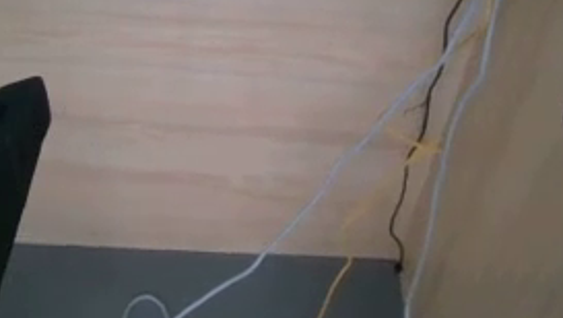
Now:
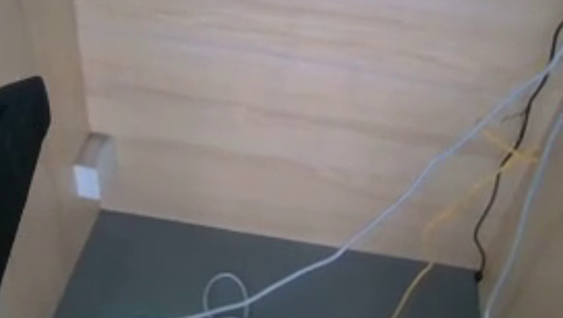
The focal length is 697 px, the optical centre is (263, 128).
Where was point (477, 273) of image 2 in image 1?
[397, 264]
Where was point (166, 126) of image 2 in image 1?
[63, 152]
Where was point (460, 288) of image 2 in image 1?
[382, 280]
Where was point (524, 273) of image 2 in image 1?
[440, 262]
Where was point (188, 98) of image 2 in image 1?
[83, 120]
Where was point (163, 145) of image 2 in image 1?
[63, 171]
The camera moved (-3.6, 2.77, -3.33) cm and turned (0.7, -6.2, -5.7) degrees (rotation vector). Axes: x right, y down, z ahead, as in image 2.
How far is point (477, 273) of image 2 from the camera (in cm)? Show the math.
Same point in image 1: (397, 264)
Lens distortion: small
Without the rotation = (397, 264) rotated by (-0.7, 6.2, 5.7) degrees = (462, 293)
Parallax in y = 293 - 273 = 20 px
Pixels from centre = 293 - 128 = 165 px
Depth = (focal length * move down - pixels from centre * move ahead) / parallax = (697 * 2.77 - 165 * (-3.33)) / 20 = (1930.69 - (-549.45)) / 20 = 2480.14 / 20 = 124.0 cm
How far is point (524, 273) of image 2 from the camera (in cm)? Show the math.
Same point in image 1: (440, 262)
Lens distortion: small
Without the rotation = (440, 262) rotated by (-0.7, 6.2, 5.7) degrees = (508, 297)
Parallax in y = 297 - 273 = 24 px
Pixels from centre = 297 - 128 = 169 px
Depth = (focal length * move down - pixels from centre * move ahead) / parallax = (697 * 2.77 - 169 * (-3.33)) / 24 = (1930.69 - (-562.77)) / 24 = 2493.46 / 24 = 103.9 cm
